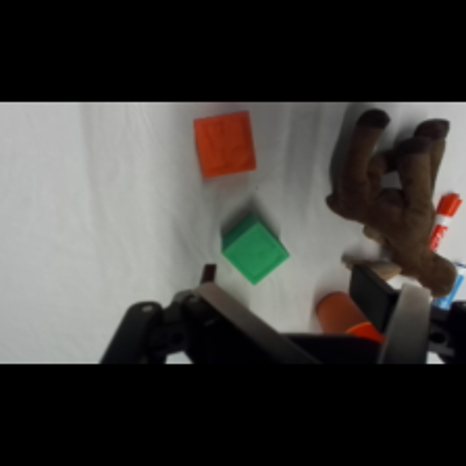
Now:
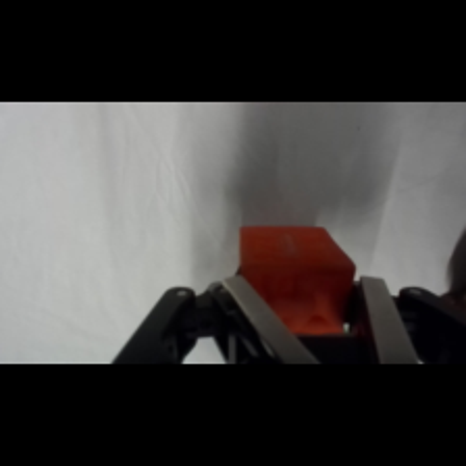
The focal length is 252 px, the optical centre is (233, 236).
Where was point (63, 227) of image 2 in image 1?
[50, 156]
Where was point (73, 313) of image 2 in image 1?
[59, 232]
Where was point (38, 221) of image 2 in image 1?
[28, 151]
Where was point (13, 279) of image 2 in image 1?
[4, 205]
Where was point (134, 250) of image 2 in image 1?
[110, 173]
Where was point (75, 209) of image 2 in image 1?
[61, 140]
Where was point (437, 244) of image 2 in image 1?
[319, 158]
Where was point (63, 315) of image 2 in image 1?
[50, 234]
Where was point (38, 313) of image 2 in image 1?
[27, 234]
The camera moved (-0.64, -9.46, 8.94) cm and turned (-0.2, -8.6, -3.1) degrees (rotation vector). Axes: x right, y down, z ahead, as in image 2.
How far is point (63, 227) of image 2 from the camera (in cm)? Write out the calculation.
Match in image 1: (50, 156)
Lens distortion: small
Without the rotation = (50, 156) rotated by (0.2, 8.6, 3.1) degrees = (106, 154)
Disparity in y = 154 - 227 = -73 px
Pixels from centre = 154 - 236 = -82 px
Depth = (focal length · move down - pixels from centre · move ahead) / disparity = (252 · (-9.46) - (-82) · 8.94) / (-73) = (-2383.92 - (-733.08)) / (-73) = -1650.84 / (-73) = 22.6 cm
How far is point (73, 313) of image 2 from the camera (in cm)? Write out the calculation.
Match in image 1: (59, 232)
Lens distortion: small
Without the rotation = (59, 232) rotated by (0.2, 8.6, 3.1) degrees = (110, 224)
Disparity in y = 224 - 313 = -89 px
Pixels from centre = 224 - 236 = -12 px
Depth = (focal length · move down - pixels from centre · move ahead) / disparity = (252 · (-9.46) - (-12) · 8.94) / (-89) = (-2383.92 - (-107.28)) / (-89) = -2276.64 / (-89) = 25.6 cm
